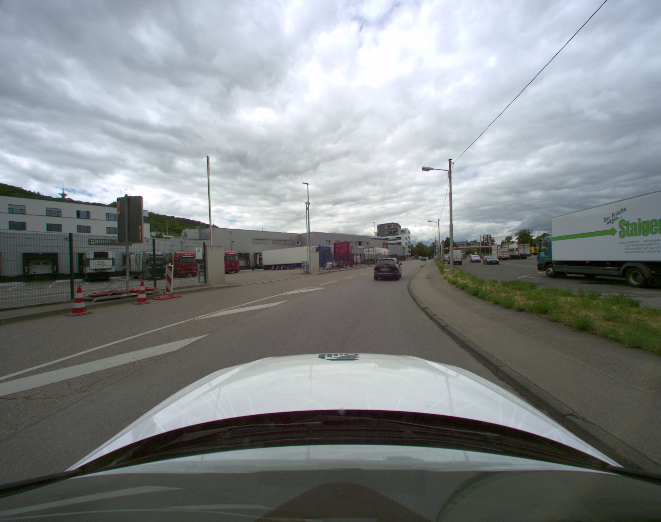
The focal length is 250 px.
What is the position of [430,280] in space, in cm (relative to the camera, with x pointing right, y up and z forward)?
(573, -124, 1495)

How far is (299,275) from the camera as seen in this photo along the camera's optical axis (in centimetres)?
2181

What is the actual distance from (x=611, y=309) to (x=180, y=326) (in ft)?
31.6

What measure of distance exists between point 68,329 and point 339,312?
6.06 meters

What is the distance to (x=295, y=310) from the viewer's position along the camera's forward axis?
741cm

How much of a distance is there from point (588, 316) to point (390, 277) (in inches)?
492

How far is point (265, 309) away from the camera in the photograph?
7.75m

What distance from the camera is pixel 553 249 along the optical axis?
14827 mm

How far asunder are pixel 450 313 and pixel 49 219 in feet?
288

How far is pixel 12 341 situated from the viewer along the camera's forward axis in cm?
449

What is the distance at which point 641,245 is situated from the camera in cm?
978

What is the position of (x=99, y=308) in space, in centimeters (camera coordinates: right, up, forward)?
(-707, -144, 742)

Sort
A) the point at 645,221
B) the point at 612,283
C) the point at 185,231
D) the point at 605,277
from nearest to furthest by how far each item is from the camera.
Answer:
the point at 645,221
the point at 612,283
the point at 605,277
the point at 185,231

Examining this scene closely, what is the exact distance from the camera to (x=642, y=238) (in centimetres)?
975

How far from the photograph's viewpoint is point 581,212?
1271cm

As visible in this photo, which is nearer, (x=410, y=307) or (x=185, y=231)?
(x=410, y=307)

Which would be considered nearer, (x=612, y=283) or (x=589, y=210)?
(x=612, y=283)

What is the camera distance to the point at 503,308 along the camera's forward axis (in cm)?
641

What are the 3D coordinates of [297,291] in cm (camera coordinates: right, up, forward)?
(-182, -152, 1195)

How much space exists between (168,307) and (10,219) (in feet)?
265

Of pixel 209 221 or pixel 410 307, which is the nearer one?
pixel 410 307

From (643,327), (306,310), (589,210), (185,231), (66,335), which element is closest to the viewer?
(643,327)

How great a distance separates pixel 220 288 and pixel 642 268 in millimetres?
18243
